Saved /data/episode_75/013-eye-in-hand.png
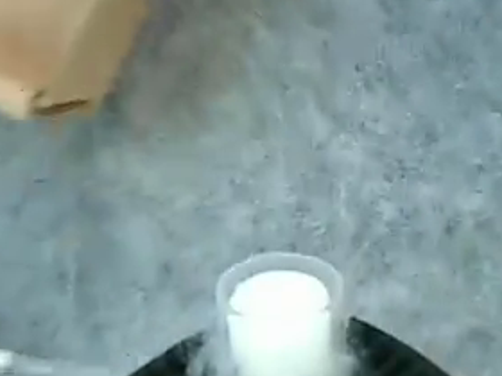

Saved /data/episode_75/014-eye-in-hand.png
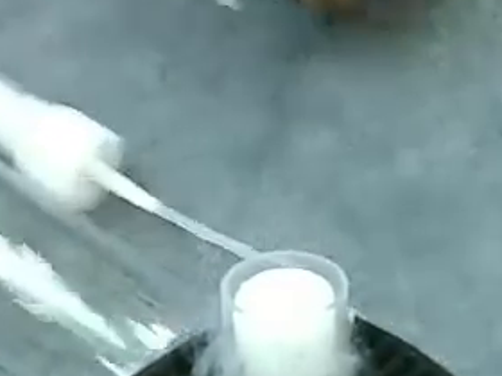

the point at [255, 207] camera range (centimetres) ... 21.7
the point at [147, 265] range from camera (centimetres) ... 22.0
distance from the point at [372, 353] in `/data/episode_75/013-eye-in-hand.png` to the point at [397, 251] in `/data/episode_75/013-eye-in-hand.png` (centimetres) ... 7.7
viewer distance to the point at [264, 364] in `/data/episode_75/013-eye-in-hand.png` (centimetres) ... 11.7
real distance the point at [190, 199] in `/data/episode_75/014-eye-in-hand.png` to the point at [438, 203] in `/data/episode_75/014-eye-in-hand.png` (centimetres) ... 6.6
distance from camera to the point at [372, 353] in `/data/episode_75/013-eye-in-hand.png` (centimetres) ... 12.1
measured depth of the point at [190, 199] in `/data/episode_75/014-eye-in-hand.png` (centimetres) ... 22.0
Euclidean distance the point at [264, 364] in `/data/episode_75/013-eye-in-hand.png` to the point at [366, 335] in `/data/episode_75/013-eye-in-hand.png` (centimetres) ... 1.9
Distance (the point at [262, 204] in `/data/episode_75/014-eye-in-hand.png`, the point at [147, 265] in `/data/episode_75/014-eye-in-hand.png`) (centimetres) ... 3.6
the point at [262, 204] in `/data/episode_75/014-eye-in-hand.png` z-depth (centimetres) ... 21.6
